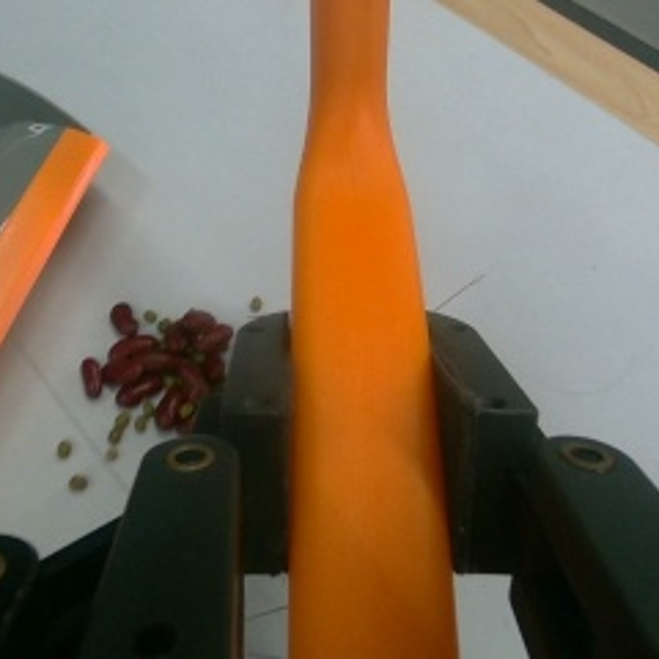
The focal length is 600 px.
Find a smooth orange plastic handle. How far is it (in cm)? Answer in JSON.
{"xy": [369, 569], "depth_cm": 7.5}
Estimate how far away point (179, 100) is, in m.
0.277
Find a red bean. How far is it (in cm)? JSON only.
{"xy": [91, 369], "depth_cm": 19.9}
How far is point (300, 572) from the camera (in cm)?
7.8
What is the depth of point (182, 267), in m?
0.228
